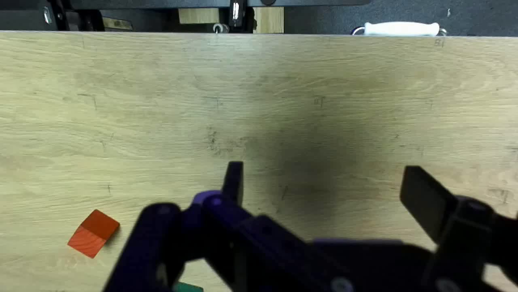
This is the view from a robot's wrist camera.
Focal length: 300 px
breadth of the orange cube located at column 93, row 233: 41 millimeters
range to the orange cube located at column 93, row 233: 389 millimeters
